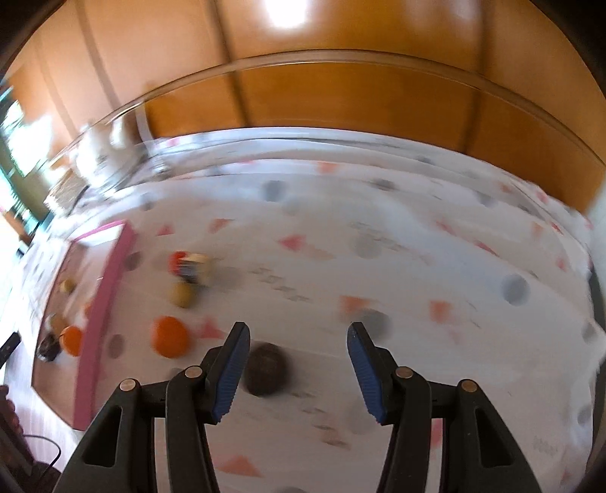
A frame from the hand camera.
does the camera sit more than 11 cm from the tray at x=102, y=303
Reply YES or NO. YES
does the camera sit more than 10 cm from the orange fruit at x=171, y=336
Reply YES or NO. YES
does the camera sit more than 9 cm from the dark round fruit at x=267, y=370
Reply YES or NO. YES
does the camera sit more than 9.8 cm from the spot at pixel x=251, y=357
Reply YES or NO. YES
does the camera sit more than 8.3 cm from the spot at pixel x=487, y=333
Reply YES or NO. YES
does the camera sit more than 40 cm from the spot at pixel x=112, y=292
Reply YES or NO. NO
